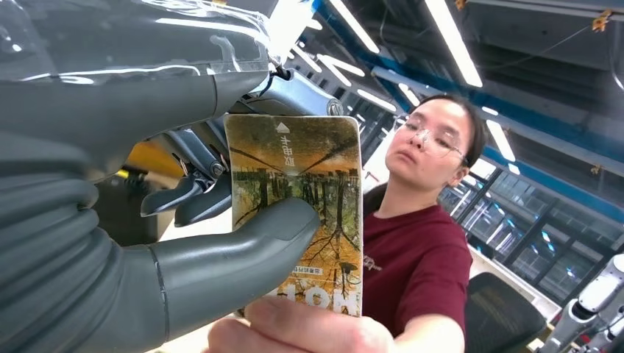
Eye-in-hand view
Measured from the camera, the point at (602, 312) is 1352 millimetres away.
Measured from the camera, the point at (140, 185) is 519 millimetres away.
